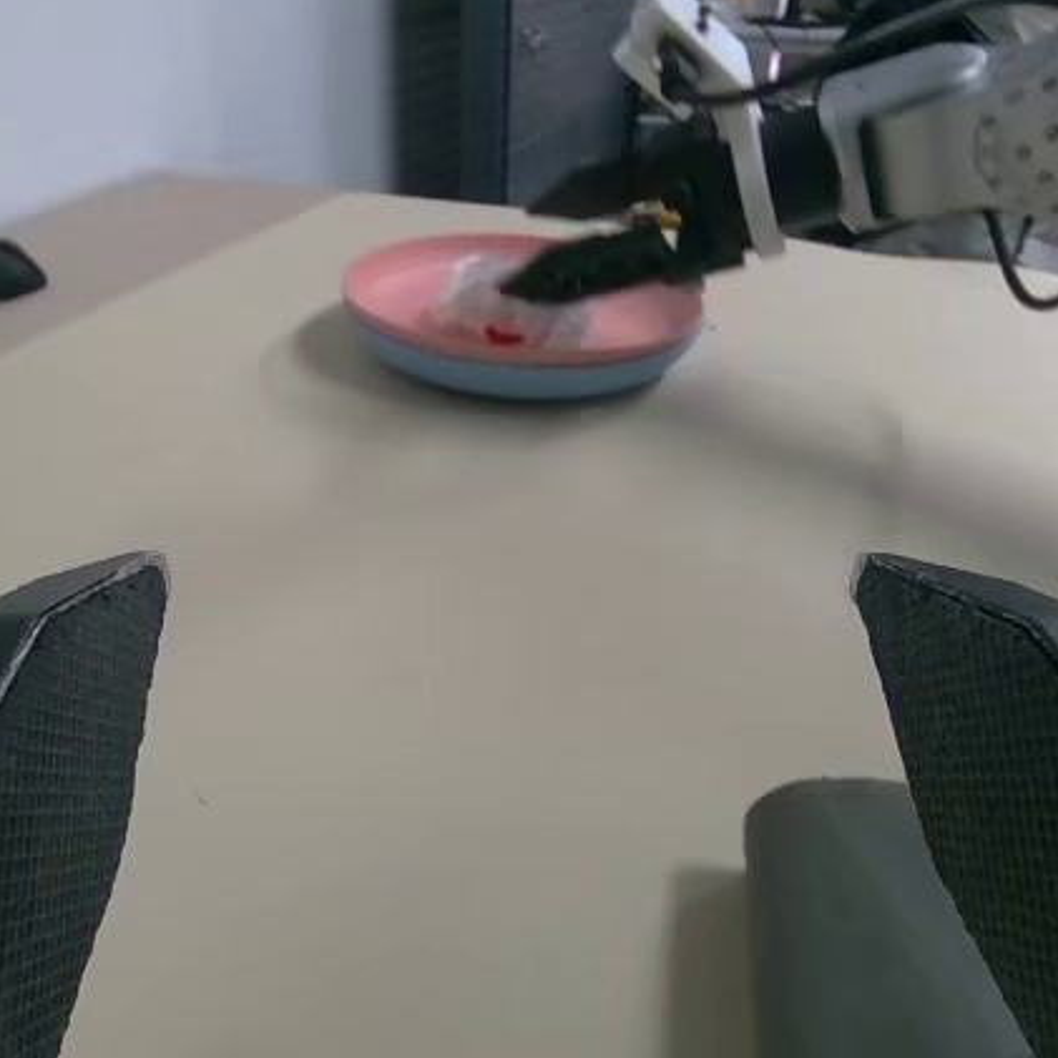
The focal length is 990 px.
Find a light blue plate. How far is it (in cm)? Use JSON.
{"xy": [534, 378], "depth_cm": 43.7}
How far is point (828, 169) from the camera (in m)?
0.392
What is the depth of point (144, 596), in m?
0.095
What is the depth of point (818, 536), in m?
0.365
